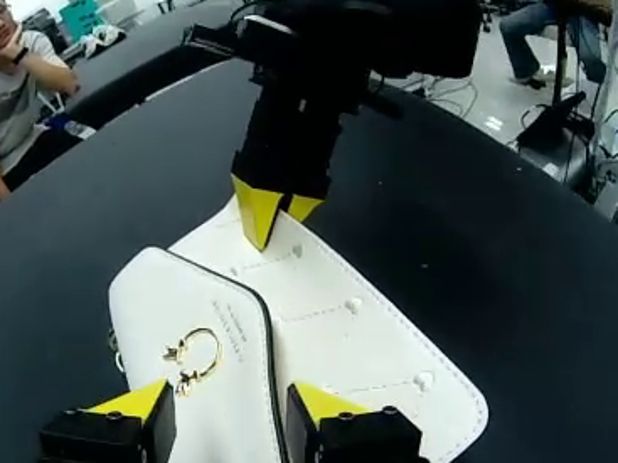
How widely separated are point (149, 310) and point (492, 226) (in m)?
0.241

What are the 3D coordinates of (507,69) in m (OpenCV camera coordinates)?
(1.528, -1.183, 2.144)

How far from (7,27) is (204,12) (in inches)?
31.04

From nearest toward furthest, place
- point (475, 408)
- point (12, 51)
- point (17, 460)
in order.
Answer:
point (475, 408) < point (17, 460) < point (12, 51)

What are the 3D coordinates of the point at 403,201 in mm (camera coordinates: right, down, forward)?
(76, -24, 277)

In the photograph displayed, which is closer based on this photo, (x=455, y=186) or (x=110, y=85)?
(x=455, y=186)

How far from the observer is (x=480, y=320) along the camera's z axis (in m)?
0.198

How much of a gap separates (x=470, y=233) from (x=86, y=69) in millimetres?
1577

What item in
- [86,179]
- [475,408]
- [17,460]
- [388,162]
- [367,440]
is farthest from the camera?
[86,179]

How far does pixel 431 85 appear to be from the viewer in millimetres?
2041

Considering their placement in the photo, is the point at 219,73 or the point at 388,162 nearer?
the point at 388,162

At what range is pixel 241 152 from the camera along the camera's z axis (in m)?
0.182

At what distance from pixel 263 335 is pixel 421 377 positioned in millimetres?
70

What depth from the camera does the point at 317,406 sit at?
0.095 meters

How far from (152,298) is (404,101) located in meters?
0.339

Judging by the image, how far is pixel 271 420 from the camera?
0.409ft

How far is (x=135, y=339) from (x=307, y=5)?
0.184m

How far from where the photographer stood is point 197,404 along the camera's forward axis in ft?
0.452

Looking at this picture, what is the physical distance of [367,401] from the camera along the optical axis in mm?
124

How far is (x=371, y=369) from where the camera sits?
13.2cm

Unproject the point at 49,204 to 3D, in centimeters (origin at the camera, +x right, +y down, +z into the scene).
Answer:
(-37.3, -4.7, 42.0)

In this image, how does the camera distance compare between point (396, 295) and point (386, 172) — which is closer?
point (396, 295)

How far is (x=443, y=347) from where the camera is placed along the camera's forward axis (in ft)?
0.628
